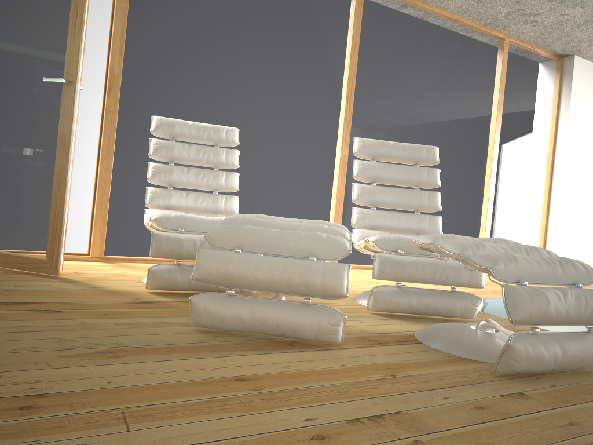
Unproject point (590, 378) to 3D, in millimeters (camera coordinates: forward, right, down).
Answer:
(1770, 1013, 589)

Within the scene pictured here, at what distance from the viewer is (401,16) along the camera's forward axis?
15.0 feet

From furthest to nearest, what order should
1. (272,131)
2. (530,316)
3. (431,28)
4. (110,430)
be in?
(431,28)
(272,131)
(530,316)
(110,430)

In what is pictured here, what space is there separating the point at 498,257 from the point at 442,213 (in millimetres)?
3255

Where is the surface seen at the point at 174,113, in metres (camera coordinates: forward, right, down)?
(3.59, -0.86, -0.66)

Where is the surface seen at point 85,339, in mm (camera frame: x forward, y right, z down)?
(1633, -671, 422)

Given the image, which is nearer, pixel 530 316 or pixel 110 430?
pixel 110 430

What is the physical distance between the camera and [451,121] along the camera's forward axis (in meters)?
4.95

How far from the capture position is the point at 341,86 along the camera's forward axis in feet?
14.1

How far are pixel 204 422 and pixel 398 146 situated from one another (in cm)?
246

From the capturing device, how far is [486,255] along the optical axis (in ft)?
5.92

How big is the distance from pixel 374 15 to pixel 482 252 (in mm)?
3092

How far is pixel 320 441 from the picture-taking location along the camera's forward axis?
3.56 ft

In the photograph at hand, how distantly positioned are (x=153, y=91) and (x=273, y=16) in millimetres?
1128

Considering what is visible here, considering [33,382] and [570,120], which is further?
[570,120]

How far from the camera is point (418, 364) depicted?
1725 millimetres

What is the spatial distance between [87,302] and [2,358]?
77 centimetres

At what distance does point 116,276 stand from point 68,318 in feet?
3.33

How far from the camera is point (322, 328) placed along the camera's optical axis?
179cm

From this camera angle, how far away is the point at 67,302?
2119 millimetres

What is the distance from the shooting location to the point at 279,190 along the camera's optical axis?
404 centimetres

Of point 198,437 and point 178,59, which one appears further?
point 178,59

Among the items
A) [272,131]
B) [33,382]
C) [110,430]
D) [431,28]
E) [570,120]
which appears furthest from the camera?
[570,120]
